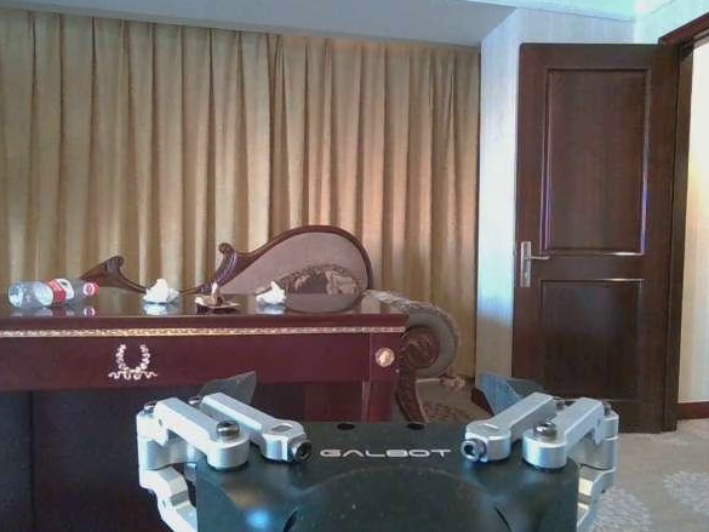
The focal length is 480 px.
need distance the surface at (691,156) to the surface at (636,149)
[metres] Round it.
roughly 0.4 meters

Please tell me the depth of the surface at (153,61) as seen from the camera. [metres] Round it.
roughly 3.0 meters

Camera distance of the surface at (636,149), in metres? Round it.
roughly 2.4 meters

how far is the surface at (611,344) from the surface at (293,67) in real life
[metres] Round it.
roughly 2.6 meters

